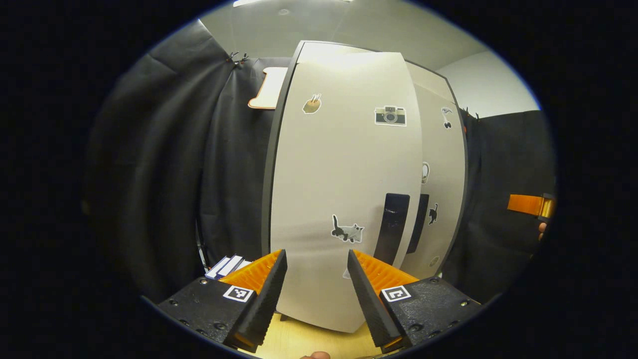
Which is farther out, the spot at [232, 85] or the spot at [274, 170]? The spot at [232, 85] is more distant.
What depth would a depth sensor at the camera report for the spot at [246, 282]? Its depth is about 3.2 inches.
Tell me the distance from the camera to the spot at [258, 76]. I'd estimate 23.7 inches.
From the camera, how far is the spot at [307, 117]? The depth is 10.6 inches.
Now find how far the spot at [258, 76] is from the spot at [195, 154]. Around 21.0 inches, point to point.
